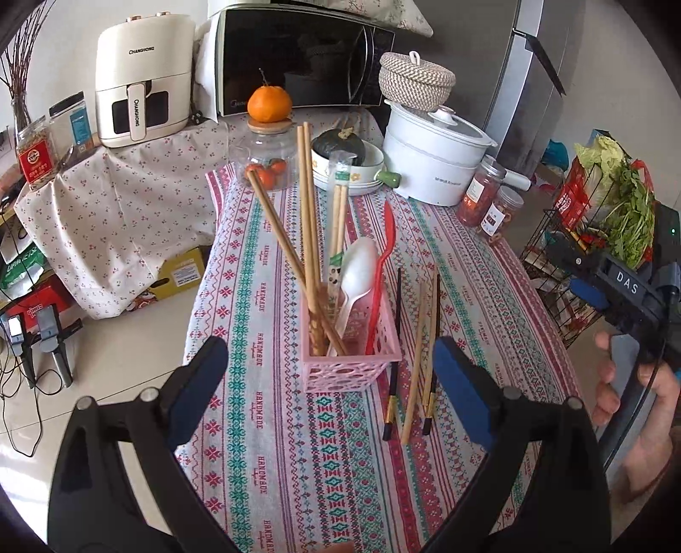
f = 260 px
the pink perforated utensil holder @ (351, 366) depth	20 centimetres.
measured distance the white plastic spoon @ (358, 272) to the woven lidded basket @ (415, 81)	43 centimetres.
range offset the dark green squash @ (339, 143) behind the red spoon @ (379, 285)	22 centimetres.
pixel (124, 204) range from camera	45 centimetres.
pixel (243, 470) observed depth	18 centimetres.
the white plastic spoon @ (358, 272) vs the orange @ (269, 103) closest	The white plastic spoon.
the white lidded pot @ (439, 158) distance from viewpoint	43 centimetres.
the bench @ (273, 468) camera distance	19 centimetres.
